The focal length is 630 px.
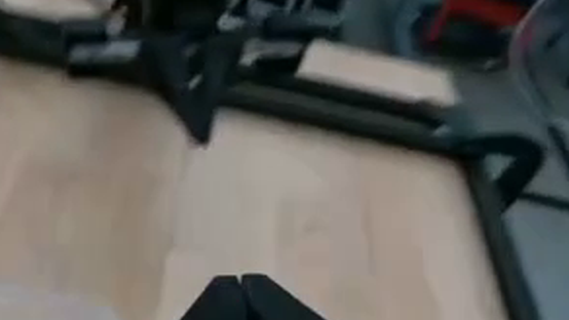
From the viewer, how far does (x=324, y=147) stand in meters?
0.673

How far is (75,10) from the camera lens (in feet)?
2.304

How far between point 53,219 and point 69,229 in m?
0.017

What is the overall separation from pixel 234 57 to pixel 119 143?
187 mm

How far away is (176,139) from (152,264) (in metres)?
0.156

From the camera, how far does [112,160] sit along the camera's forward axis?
1.848 ft

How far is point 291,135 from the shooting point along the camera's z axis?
670 mm

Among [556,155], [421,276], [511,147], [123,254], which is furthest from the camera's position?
[556,155]

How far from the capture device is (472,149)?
71.7cm

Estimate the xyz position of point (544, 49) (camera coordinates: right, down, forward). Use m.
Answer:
(1.129, -0.483, 3.049)

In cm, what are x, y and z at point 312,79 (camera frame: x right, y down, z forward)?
(2.8, -8.9, 72.3)

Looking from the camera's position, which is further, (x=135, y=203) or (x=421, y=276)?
(x=421, y=276)

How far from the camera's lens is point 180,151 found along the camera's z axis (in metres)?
0.600

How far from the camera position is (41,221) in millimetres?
488

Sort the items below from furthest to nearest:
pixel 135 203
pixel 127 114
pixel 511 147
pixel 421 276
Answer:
pixel 511 147
pixel 127 114
pixel 421 276
pixel 135 203

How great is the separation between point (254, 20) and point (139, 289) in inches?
8.64

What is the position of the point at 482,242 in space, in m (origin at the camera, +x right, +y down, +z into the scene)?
(0.184, 0.080, 0.635)

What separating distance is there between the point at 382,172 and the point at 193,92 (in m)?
0.301

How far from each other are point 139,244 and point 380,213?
0.788 ft

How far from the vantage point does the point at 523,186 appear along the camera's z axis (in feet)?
2.372

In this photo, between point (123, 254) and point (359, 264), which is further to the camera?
point (359, 264)

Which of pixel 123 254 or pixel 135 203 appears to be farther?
pixel 135 203

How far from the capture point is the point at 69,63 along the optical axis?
442 mm
